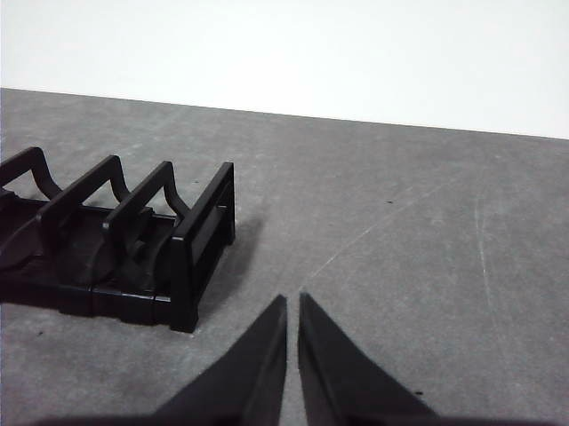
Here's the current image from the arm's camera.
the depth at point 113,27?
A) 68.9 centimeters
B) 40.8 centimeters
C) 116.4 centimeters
A) 68.9 centimeters
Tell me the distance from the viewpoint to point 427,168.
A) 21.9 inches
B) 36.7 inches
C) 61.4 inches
A) 21.9 inches
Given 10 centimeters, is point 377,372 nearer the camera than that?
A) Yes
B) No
A) Yes
